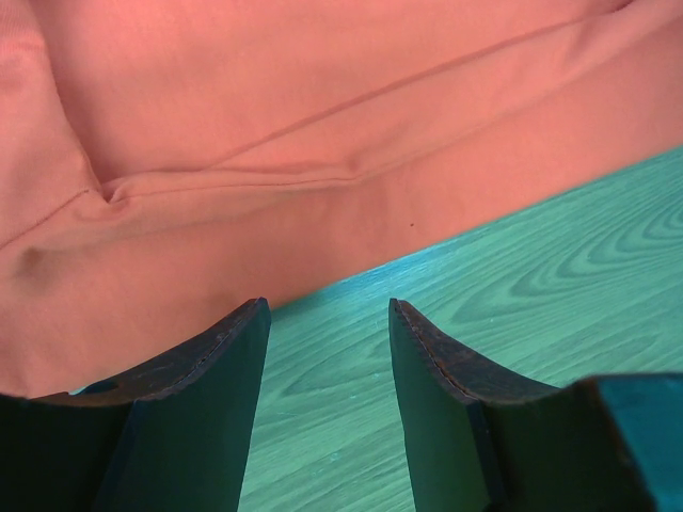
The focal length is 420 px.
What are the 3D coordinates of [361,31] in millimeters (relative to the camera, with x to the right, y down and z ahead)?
(6, -88, 157)

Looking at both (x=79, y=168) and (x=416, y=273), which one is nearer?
(x=79, y=168)

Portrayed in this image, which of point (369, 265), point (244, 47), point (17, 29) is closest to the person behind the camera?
point (17, 29)

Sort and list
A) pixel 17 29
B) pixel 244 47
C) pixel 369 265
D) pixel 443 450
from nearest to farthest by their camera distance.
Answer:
pixel 443 450 < pixel 17 29 < pixel 244 47 < pixel 369 265

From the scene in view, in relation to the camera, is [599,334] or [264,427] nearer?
[264,427]

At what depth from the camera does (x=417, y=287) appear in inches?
7.81

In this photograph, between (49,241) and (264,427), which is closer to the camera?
(49,241)

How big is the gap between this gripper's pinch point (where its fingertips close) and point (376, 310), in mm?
50

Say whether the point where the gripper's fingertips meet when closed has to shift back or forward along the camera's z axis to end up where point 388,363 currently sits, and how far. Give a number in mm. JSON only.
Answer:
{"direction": "forward", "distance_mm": 56}

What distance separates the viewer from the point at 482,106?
0.591ft

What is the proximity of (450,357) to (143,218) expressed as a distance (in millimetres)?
105

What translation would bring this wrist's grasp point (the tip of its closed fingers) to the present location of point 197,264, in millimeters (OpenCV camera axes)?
(-51, -15, 11)

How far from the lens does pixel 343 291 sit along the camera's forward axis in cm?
18.7

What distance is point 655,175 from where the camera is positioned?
226 mm

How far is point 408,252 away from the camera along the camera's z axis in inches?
7.44

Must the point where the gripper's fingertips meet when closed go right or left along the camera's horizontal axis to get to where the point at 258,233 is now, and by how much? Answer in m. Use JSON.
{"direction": "left", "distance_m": 0.028}

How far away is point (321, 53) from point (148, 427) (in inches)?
5.55

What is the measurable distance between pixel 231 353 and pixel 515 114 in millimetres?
162

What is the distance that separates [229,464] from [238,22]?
0.458ft

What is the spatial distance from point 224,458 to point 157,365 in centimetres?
2.7

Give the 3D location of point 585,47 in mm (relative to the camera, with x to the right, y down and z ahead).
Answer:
(110, -98, 189)

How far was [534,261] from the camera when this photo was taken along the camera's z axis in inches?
8.49

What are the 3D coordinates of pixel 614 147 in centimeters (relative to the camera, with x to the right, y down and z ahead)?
(13.7, -5.8, 21.0)

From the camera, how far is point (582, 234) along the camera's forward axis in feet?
0.724

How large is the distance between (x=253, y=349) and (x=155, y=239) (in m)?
0.063

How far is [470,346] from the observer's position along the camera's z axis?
21.8 cm

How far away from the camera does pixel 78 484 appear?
50 millimetres
